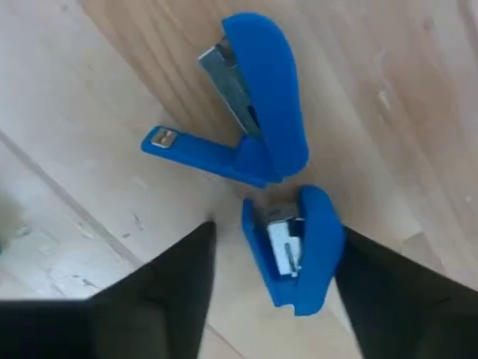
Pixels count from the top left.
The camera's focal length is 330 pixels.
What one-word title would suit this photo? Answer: Stationery
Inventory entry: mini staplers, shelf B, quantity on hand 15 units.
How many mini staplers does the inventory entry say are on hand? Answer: The entry lists 15 units on hand.
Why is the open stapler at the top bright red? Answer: It's blue, not red.
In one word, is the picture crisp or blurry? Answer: Blurry
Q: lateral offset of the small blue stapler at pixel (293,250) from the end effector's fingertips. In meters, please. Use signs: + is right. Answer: +0.004
